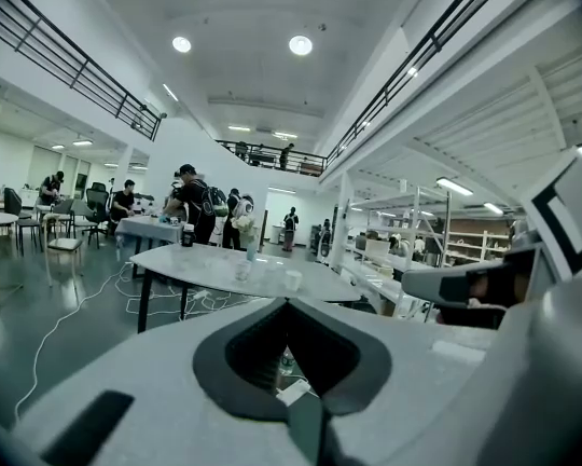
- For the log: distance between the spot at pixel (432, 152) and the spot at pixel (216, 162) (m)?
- Close to 4.89 meters.
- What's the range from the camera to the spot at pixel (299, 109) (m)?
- 5.47 meters.
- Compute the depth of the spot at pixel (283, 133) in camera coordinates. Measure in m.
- Estimated at 6.03 meters.
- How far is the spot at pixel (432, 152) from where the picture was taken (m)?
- It's about 2.03 meters away.
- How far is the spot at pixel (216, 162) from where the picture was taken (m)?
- That's 3.95 meters.
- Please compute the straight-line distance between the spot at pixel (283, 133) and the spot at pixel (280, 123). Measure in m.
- They're about 0.42 meters apart.
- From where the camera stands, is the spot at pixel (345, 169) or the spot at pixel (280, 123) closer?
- The spot at pixel (345, 169) is the nearer one.
